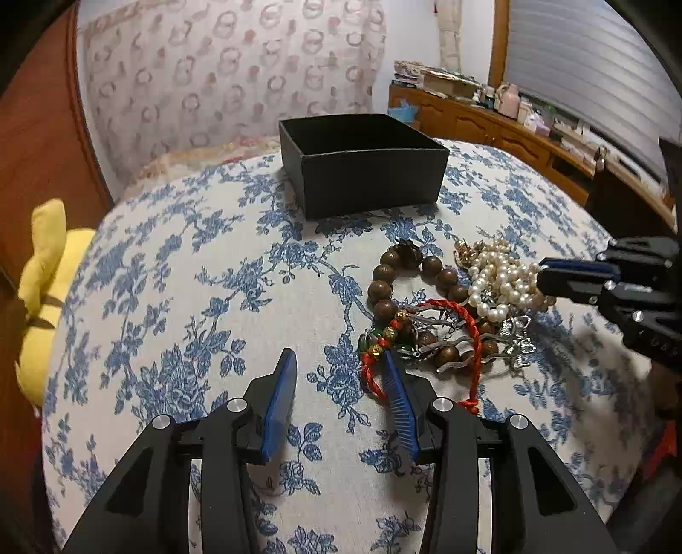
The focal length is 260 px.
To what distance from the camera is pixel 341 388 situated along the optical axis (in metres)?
0.121

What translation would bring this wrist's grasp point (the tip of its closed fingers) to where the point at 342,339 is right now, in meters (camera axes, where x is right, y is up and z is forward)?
(0.001, 0.008, 0.008)

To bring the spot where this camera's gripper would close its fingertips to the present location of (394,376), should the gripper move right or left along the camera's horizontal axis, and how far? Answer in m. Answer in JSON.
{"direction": "right", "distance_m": 0.021}

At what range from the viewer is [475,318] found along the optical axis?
138 mm

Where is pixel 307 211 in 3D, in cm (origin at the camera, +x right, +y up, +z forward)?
(-2.6, 6.1, 19.6)

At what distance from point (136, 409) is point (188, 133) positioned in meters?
2.107

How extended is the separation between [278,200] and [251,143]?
3.920ft

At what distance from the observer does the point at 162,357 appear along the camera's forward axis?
0.413 ft

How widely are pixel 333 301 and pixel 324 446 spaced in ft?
0.272

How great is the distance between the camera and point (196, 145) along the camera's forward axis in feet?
5.120

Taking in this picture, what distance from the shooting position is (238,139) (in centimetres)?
168.4

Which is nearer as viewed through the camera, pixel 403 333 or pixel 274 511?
pixel 274 511

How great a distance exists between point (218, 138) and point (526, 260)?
6.964 feet

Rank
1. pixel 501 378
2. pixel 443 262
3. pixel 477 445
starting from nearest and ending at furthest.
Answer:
pixel 477 445 < pixel 501 378 < pixel 443 262

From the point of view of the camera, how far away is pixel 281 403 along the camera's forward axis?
8.8 centimetres

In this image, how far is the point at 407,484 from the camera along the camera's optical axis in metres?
0.090

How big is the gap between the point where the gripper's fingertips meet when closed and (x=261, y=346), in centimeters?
4.3

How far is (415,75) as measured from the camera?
1.491 m

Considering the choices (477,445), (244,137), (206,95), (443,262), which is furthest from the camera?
(244,137)

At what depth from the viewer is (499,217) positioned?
22.5cm

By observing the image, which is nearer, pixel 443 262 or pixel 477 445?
pixel 477 445

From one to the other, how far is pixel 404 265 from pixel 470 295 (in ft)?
0.160

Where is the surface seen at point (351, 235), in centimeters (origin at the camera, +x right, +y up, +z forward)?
(0.8, 4.1, 19.5)

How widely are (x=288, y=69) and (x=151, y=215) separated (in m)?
1.959

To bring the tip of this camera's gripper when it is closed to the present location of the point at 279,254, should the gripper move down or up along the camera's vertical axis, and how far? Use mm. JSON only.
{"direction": "up", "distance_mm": 60}

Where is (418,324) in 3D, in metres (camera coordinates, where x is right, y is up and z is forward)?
(0.040, -0.018, 0.130)

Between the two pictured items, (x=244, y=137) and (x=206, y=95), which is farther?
(x=244, y=137)
